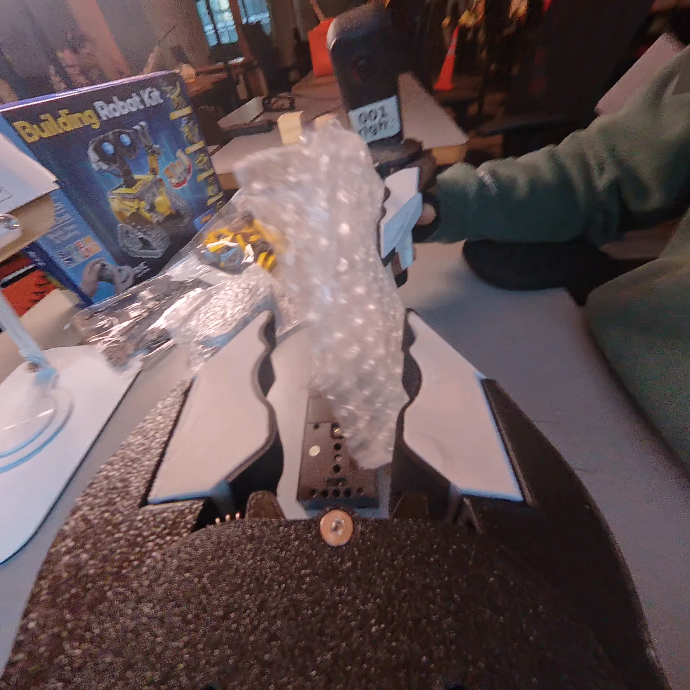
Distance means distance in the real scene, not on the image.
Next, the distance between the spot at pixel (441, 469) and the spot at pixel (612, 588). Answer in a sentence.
The 3D distance between the spot at pixel (441, 469) and the spot at pixel (612, 588) comes to 3.1 centimeters.
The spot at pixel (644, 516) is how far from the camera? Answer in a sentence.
The camera sees the spot at pixel (644, 516) at a depth of 18.9 centimeters.
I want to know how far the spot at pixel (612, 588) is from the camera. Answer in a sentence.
From the lens, the spot at pixel (612, 588) is about 4.8 centimeters away.
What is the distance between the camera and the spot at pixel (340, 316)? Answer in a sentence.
Measured from the camera, the spot at pixel (340, 316) is 13.5 centimeters away.
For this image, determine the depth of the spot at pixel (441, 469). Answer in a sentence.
The camera is separated from the spot at pixel (441, 469) by 6.6 centimeters.
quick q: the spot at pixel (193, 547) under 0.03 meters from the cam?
No
